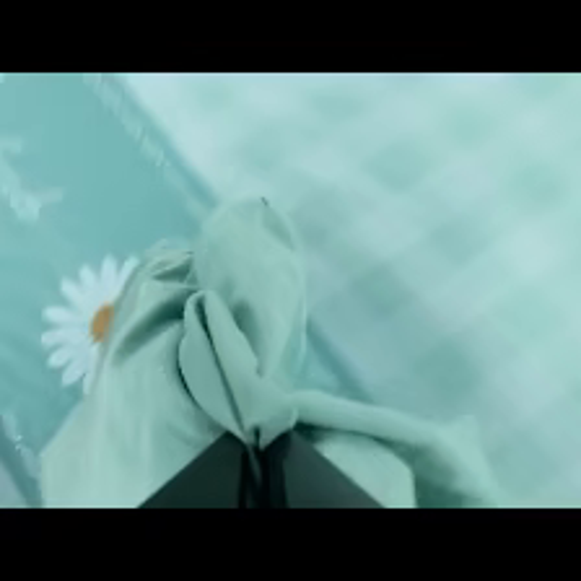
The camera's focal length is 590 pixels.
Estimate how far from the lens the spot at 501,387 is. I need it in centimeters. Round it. 42 centimeters.
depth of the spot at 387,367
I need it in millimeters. 441 millimeters.
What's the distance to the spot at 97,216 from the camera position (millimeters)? 511 millimeters.
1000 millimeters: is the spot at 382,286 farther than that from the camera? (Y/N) N.
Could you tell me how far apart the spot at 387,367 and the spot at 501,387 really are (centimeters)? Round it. 8 centimeters.
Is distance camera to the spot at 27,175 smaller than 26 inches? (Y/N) Y.
